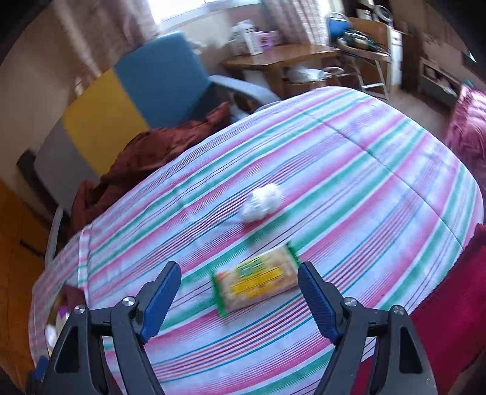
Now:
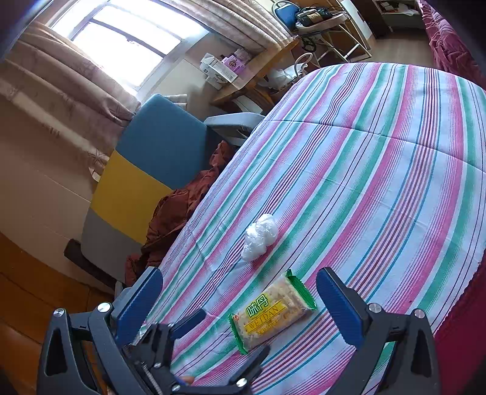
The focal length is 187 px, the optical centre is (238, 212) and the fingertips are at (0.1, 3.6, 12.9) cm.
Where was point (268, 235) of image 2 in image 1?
[274, 204]
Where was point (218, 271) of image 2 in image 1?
[199, 223]
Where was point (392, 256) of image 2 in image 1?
[375, 257]
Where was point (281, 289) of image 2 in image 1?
[279, 256]
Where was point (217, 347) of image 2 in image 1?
[183, 305]
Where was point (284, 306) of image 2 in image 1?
[280, 273]
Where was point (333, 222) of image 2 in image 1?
[334, 214]
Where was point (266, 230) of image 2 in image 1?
[274, 198]
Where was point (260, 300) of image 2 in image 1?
[255, 262]
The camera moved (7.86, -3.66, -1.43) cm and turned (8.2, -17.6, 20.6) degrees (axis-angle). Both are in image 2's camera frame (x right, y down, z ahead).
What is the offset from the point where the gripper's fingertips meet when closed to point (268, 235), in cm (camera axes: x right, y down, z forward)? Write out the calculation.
Match in image 1: (274, 204)
Lens distortion: small
Corrected for the turn = (274, 204) rotated by (-8.2, 17.6, -20.6) degrees = (337, 206)
Parallax in x = 337 - 268 = 69 px
Pixels from centre = 337 - 238 = 99 px
Depth = (focal length · move right - pixels from centre · move ahead) / parallax = (187 · 7.86 - 99 · (-1.43)) / 69 = (1469.82 - (-141.57)) / 69 = 1611.39 / 69 = 23.4 cm
Right of the camera = (x - centre x) · depth / focal length = (268 - 238) · 23.4 / 187 = 3.8 cm
Down from the camera = (y - centre y) · depth / focal length = (235 - 212) · 23.4 / 187 = 2.9 cm
From the fingertips = (right, down, depth) - fingertips = (3.8, 2.9, 23.4) - (0.1, 3.6, 12.9) = (3.7, -0.7, 10.5) cm
Is that point where the fingertips would close? no
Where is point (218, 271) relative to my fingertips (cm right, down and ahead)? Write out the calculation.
Match in image 1: (199, 223)
Lens distortion: small
Corrected for the turn = (199, 223) rotated by (-8.2, 17.6, -20.6) degrees = (267, 253)
Parallax in x = 267 - 218 = 49 px
Pixels from centre = 267 - 238 = 29 px
Depth = (focal length · move right - pixels from centre · move ahead) / parallax = (187 · 7.86 - 29 · (-1.43)) / 49 = (1469.82 - (-41.47)) / 49 = 1511.29 / 49 = 30.8 cm
Right of the camera ≈ -3.4 cm
Down from the camera ≈ 10.1 cm
From the fingertips = (right, down, depth) - fingertips = (-3.4, 10.1, 30.8) - (0.1, 3.6, 12.9) = (-3.5, 6.5, 17.9) cm
Is that point where the fingertips would close? no
